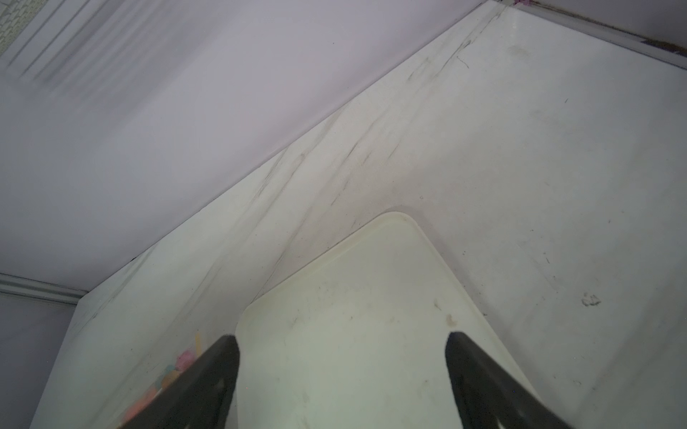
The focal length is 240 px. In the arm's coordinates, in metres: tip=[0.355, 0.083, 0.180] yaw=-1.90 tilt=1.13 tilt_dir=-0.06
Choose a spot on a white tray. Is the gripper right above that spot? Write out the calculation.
White tray: pixel (342, 335)
Spot straight below the gripper: (429, 368)
Gap right in the image ≈ -0.085 m
Gap up in the image ≈ 0.030 m
Image right, in the arm's axes = (cos(yaw), sin(yaw)) = (cos(-1.90), sin(-1.90)) = (-0.323, -0.946)
Image up, in the arm's axes = (-sin(yaw), cos(yaw)) = (0.946, -0.323)
Move = gap right × image right + gap up × image up = -0.085 × (-0.323, -0.946) + 0.030 × (0.946, -0.323) = (0.056, 0.071) m
Goal = tip + move = (0.355, 0.083) + (0.056, 0.071) = (0.411, 0.154) m
Distance to move = √(0.056² + 0.071²) = 0.090 m
Lined up (within 0.02 m)? 0.090 ≥ 0.02, so no
